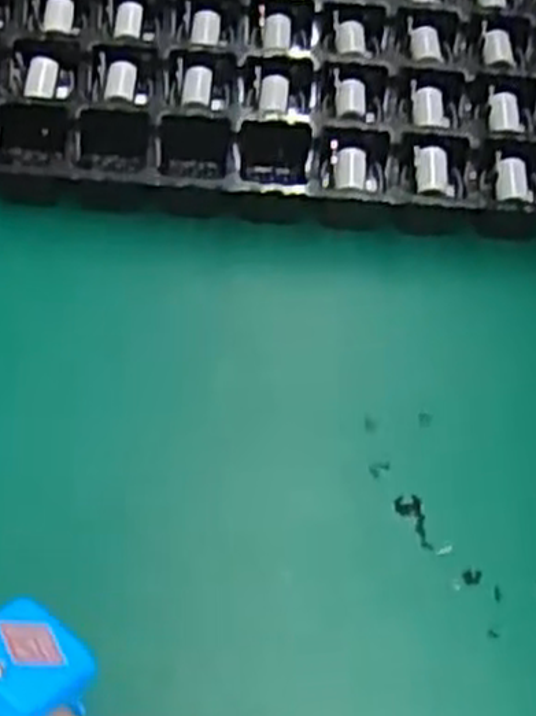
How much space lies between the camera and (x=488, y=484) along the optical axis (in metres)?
0.385

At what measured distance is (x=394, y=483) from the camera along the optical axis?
38.4 cm

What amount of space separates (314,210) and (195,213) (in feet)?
0.157

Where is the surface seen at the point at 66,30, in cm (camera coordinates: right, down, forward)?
(-8.8, -14.2, 46.2)

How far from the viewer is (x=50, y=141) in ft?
1.457

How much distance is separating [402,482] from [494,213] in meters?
0.116

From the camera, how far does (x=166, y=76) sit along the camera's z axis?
0.450 metres

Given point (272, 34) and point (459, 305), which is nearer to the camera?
point (459, 305)

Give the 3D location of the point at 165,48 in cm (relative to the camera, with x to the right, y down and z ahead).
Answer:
(-4.4, -13.2, 45.3)

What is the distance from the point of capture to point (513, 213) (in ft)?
1.385

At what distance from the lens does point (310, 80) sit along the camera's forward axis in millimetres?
451

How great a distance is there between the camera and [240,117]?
0.429 m

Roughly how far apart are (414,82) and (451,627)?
0.228 m

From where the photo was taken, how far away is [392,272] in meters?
0.430

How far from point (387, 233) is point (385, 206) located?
0.66 inches

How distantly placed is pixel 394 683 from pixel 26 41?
0.294 meters

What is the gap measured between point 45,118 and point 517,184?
0.195m

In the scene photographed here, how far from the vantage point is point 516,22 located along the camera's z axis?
47.6cm

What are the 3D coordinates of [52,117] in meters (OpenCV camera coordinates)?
(-0.087, -0.098, 0.432)
